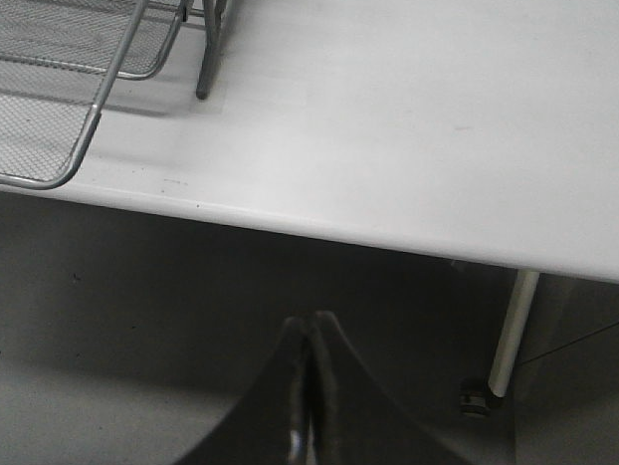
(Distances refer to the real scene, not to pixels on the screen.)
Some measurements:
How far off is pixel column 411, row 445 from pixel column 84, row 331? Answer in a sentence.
Pixel column 84, row 331 and pixel column 411, row 445 are 118 centimeters apart.
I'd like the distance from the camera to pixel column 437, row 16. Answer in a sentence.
From where the picture was taken, pixel column 437, row 16 is about 52 centimeters away.
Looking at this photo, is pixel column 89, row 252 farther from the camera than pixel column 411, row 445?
yes
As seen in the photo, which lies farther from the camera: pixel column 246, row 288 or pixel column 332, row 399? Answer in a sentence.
From the camera's viewpoint, the farther of pixel column 246, row 288 and pixel column 332, row 399 is pixel column 246, row 288.
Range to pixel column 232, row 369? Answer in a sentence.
Pixel column 232, row 369 sits 109 centimeters from the camera.
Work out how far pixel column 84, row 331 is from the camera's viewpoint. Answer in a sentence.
Relative to the camera, pixel column 84, row 331 sits at a depth of 110 centimeters.
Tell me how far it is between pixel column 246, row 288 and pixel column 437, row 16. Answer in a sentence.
A string stretched from pixel column 246, row 288 to pixel column 437, row 16 would measure 79 centimeters.
